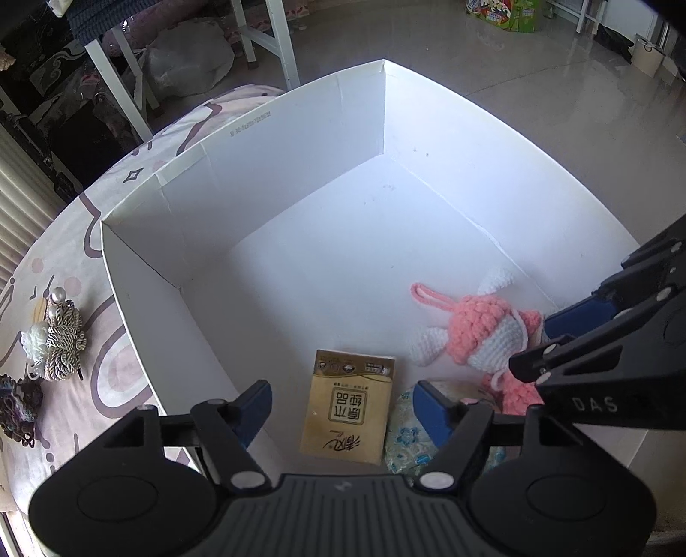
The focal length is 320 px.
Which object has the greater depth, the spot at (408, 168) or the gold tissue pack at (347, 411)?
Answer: It's the spot at (408, 168).
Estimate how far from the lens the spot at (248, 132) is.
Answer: Roughly 20 cm from the viewpoint.
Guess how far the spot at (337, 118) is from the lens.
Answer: Looks like 25 cm.
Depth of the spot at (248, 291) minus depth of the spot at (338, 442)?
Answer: 7 cm.
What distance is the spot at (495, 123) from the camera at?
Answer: It's 18 cm away.
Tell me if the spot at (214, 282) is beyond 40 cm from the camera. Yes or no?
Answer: no
